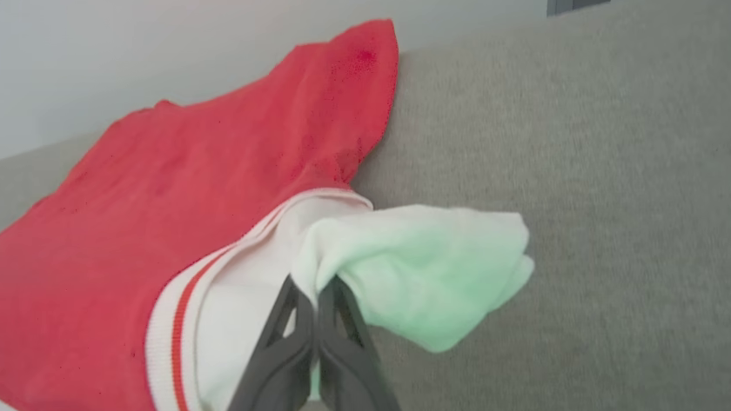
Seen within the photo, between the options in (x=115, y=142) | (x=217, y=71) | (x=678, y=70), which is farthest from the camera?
(x=217, y=71)

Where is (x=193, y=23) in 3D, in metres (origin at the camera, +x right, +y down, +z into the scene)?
(-0.232, -0.246, 0.559)

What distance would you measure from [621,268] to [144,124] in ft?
1.300

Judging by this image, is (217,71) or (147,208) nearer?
(147,208)

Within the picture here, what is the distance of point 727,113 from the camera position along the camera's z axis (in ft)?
0.866

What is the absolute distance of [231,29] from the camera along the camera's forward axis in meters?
0.566

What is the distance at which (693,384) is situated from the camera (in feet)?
0.659

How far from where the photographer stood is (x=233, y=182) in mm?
302

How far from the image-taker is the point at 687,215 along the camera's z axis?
23.8 centimetres

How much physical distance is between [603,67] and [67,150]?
0.501m

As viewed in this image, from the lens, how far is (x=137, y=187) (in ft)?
1.107

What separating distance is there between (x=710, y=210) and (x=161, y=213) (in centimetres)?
33.1

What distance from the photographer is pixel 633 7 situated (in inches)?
12.82

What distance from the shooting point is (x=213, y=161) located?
0.328 metres

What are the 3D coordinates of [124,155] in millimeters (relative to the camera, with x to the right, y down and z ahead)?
(-225, -47, 379)

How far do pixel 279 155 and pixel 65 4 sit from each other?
47.0cm

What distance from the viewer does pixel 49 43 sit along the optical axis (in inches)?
22.76

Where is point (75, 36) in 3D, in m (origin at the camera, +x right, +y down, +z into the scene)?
(-0.417, -0.244, 0.571)

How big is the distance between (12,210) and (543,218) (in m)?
0.490

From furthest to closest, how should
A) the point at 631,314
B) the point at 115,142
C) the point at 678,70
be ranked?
the point at 115,142 > the point at 678,70 > the point at 631,314

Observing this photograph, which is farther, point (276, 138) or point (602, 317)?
point (276, 138)

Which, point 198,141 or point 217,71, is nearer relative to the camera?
point 198,141

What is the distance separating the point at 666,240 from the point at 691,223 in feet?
0.051
